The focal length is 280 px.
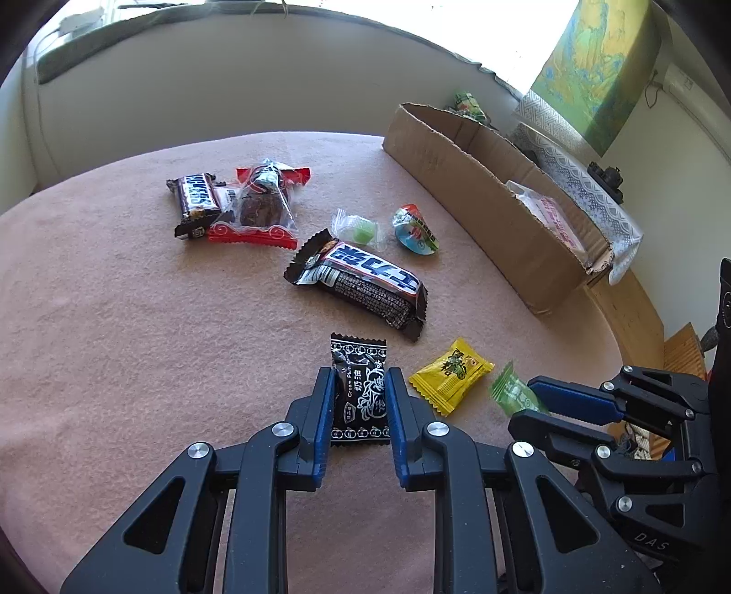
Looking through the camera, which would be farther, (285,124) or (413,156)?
(285,124)

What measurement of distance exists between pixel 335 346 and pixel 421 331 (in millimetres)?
55

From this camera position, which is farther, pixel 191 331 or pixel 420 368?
pixel 420 368

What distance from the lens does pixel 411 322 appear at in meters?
0.154

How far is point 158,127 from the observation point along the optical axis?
408 mm

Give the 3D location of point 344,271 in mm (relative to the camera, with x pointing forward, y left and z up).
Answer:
(148, 8, 17)

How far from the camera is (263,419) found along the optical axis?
4.34 inches

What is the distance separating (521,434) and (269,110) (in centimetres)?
73.4

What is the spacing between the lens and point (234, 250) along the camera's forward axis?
0.522ft

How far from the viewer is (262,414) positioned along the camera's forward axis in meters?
0.112

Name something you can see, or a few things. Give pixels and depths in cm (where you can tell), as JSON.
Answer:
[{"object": "pink cloth", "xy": [114, 297]}, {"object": "black plum candy", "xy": [359, 392], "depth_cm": 11.9}]

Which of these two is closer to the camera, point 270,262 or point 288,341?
point 288,341

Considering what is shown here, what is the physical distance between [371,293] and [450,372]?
0.059m

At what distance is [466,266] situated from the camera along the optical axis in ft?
0.692

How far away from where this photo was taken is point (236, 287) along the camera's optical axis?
14.6 centimetres

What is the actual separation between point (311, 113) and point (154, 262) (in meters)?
0.645

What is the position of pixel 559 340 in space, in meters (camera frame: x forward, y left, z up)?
(0.196, -0.172, -0.032)

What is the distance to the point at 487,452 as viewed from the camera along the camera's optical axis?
0.232ft
